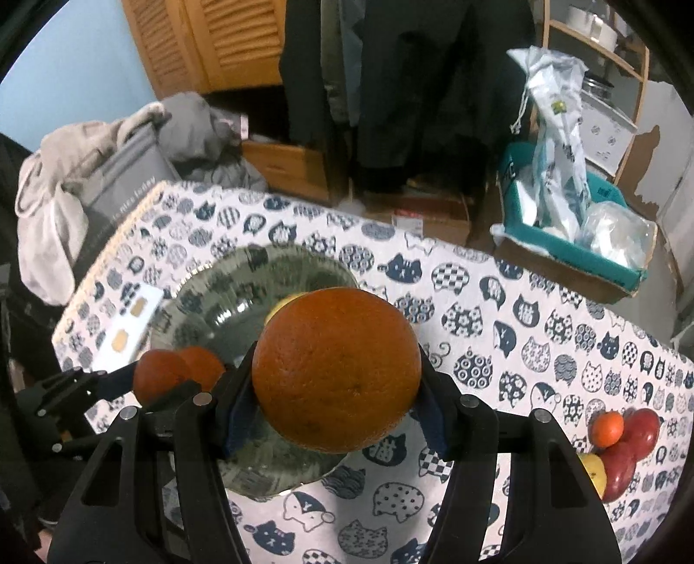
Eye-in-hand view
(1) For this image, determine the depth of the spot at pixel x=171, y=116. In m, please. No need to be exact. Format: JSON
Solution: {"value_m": 0.53}
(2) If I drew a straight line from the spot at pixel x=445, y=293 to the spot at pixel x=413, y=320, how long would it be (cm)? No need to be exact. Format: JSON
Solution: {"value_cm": 4}
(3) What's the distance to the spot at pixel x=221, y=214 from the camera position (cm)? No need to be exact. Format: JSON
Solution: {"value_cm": 37}
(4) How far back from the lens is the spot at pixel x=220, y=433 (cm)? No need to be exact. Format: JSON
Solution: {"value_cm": 6}
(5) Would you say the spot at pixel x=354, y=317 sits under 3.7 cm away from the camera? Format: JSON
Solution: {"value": false}
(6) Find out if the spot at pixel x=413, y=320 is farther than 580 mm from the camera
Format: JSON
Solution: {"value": false}
